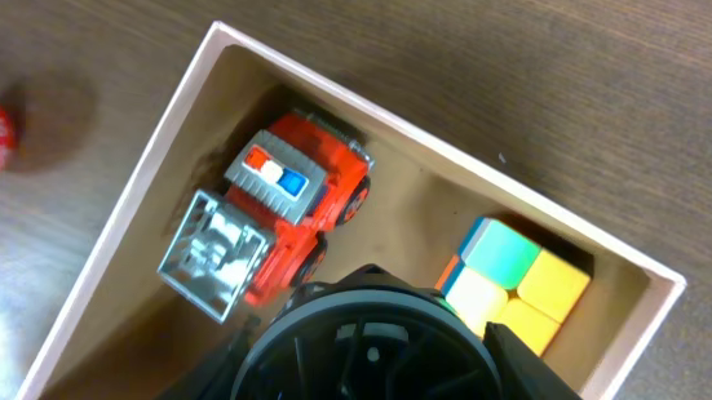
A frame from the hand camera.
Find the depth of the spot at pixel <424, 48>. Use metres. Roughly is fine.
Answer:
It's about 0.25 metres away.
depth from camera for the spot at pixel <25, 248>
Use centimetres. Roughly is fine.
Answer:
I'd say 28 centimetres.
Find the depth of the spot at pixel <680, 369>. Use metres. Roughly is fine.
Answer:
I'd say 0.23 metres.
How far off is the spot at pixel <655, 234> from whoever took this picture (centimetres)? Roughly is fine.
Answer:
Roughly 23 centimetres from the viewpoint.
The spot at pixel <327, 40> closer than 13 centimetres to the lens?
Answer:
No
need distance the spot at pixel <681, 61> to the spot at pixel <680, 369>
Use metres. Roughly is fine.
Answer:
The distance is about 0.17 metres.
